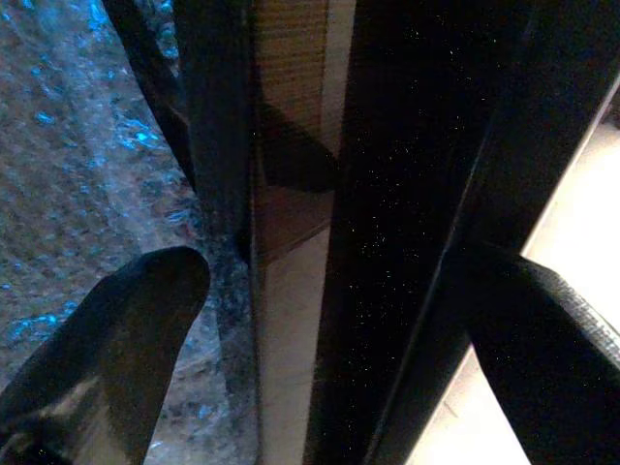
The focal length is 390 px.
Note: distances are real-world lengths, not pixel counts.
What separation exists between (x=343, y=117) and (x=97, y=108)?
0.235 feet

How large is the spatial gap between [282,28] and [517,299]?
0.064 m

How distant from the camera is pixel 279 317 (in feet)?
0.338

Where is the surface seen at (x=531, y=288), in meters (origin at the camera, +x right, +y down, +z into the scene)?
(0.040, 0.011, 0.071)

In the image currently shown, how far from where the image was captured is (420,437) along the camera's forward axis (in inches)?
5.81

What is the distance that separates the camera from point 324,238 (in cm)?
9.6

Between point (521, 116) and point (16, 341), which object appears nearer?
point (521, 116)

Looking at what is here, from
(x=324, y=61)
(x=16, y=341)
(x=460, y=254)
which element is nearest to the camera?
(x=324, y=61)

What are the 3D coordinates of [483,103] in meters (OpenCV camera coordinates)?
(0.041, -0.030, 0.093)

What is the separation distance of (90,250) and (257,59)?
0.101 m

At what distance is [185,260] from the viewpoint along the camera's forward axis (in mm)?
89

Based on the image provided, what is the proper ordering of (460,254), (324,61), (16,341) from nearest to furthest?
(324,61)
(460,254)
(16,341)

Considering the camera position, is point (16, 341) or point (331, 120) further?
point (16, 341)

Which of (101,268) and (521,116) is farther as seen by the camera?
(101,268)

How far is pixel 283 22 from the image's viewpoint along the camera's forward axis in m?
0.062

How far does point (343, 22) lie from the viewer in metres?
0.068

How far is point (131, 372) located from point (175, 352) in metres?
0.020

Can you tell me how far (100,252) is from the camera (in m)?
0.131

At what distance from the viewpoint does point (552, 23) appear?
77mm

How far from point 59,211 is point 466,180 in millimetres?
124

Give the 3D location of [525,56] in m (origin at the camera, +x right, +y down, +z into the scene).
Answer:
(0.045, -0.036, 0.083)

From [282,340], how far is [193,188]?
0.164ft

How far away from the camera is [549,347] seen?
66mm
